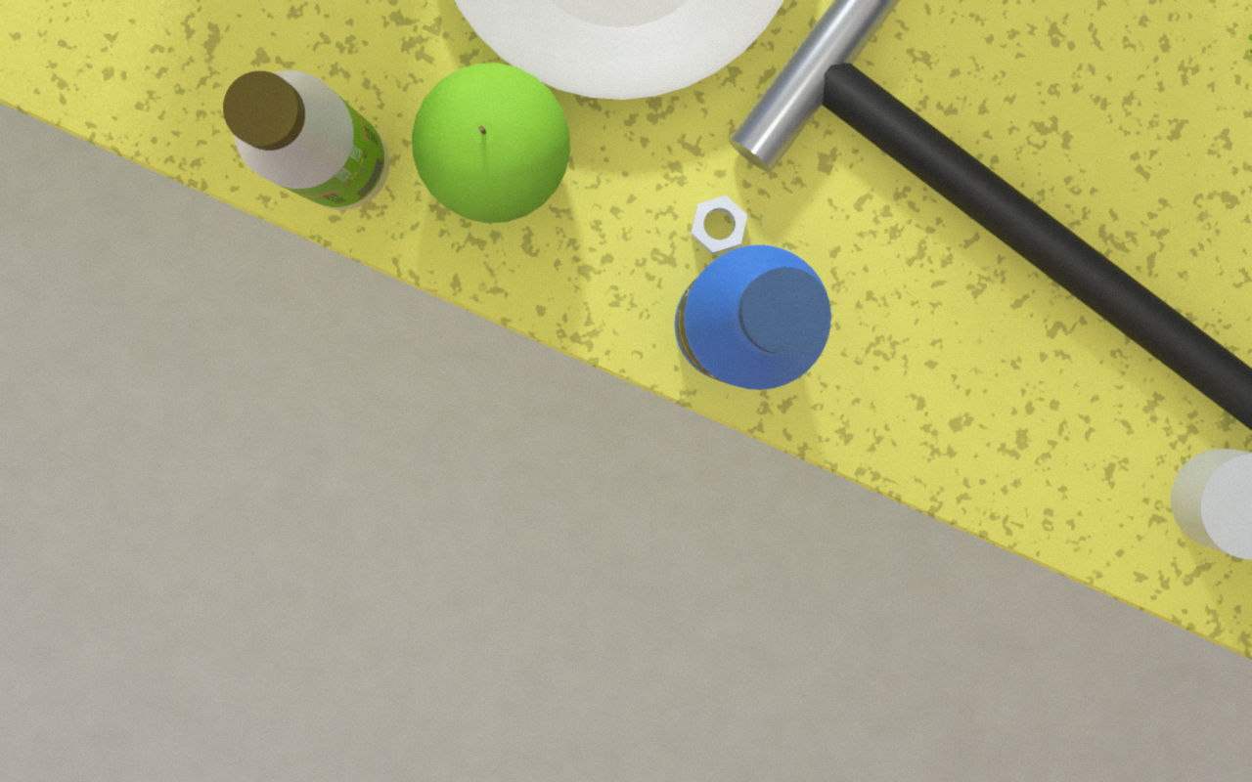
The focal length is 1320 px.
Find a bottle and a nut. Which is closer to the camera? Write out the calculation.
Bottle: pixel (754, 318), depth ≈ 45.3 cm
Nut: pixel (731, 211), depth ≈ 66.9 cm
Compare the depths: 45.3 < 66.9
Closer: bottle
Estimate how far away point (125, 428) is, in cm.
132.1
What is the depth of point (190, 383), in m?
1.32
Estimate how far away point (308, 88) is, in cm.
56.0
